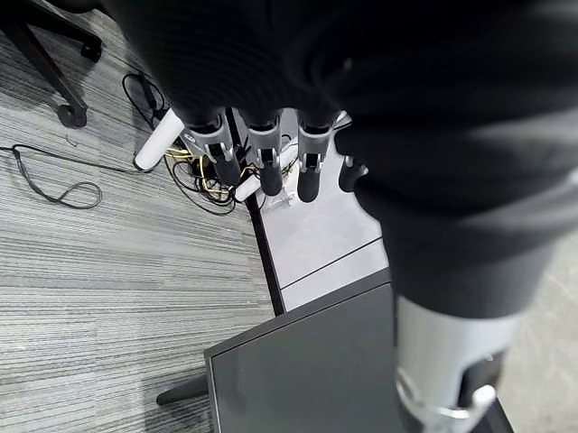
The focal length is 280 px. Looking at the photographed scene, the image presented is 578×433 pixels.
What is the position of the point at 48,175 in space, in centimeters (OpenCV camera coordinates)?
(-54.1, -13.2, 61.7)

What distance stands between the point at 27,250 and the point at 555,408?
0.772 m

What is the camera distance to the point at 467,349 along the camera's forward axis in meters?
0.084

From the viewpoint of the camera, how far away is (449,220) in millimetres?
61

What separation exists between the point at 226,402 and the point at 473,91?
0.473m

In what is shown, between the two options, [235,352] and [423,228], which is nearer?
[423,228]

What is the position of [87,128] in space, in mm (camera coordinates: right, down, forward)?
(-552, -285, 748)

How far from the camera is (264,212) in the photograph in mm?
1049

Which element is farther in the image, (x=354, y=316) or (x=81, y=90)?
(x=81, y=90)

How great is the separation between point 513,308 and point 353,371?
269mm

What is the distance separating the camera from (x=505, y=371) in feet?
0.774

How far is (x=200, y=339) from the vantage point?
699 mm

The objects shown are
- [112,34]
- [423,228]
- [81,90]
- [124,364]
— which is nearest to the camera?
[423,228]

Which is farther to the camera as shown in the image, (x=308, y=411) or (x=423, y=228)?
(x=308, y=411)

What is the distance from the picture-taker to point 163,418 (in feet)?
1.858

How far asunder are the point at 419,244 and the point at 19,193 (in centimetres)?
76.2

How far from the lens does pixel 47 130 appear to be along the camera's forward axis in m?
0.663

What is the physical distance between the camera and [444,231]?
0.063 metres

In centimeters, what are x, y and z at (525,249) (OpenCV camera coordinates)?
(5.1, 0.3, 6.3)

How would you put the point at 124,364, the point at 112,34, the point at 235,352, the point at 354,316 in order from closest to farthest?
the point at 354,316 → the point at 235,352 → the point at 124,364 → the point at 112,34

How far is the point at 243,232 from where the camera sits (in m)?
1.011

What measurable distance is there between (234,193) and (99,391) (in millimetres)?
709

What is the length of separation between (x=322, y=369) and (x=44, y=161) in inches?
28.87
